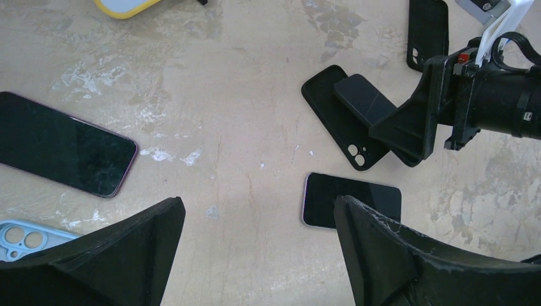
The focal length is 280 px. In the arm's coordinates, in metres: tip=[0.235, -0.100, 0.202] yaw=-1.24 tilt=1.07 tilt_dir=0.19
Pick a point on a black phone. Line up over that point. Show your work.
Black phone: at (55, 146)
Spot straight below the gripper: (225, 209)
Offset right in the image ≈ -0.184 m
Offset up in the image ≈ 0.062 m
Image right, in the arm's axes = (cos(yaw), sin(yaw)) = (cos(-1.24), sin(-1.24)) = (0.325, -0.946)
Image up, in the arm's axes = (-sin(yaw), cos(yaw)) = (0.946, 0.325)
Move = offset right · image right + offset up · image up = -0.184 · (0.325, -0.946) + 0.062 · (0.946, 0.325) = (-0.001, 0.194) m
Target = tip + move = (0.235, -0.100) + (-0.001, 0.194) = (0.234, 0.094) m
Length of the move = √((-0.001)² + 0.194²) = 0.194 m
Already lined up (within 0.02 m)? 0.194 ≥ 0.02, so no
